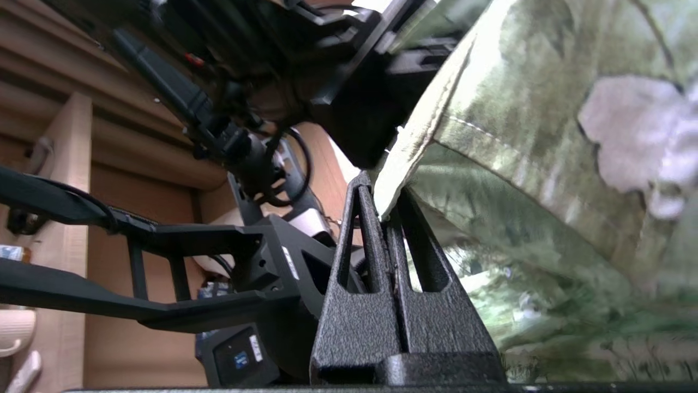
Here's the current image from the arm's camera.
What's the depth of the spot at (344, 134) in this frame? -> roughly 186 mm
So is the spot at (79, 146) further from the camera than 2200 mm, would you say? Reply YES or NO. -> NO
What is the depth value of the spot at (223, 319)? -> roughly 306 mm
Who's farther from the camera here, the spot at (68, 202) or the spot at (276, 267)? -> the spot at (276, 267)
From this vantage point, how far off is the spot at (336, 59)? -> roughly 195 mm
Give the depth of the spot at (64, 140) relative to the camera. -> roughly 1178 mm
